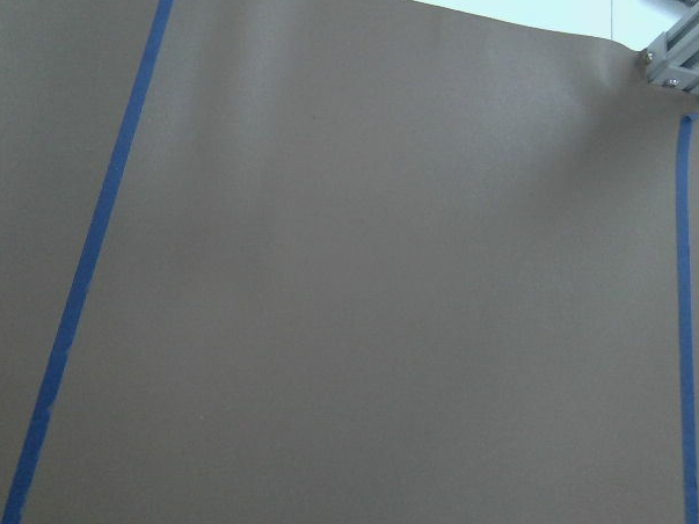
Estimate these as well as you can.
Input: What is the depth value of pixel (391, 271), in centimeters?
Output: About 35.4 centimeters from the camera.
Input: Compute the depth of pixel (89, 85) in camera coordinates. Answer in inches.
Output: 14.2 inches from the camera.
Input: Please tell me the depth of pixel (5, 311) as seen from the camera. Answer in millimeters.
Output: The depth is 315 millimeters.
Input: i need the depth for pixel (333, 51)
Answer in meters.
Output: Its depth is about 0.393 meters.
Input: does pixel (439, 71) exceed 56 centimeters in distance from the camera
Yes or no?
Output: No
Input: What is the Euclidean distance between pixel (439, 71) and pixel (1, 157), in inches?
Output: Roughly 11.9 inches.
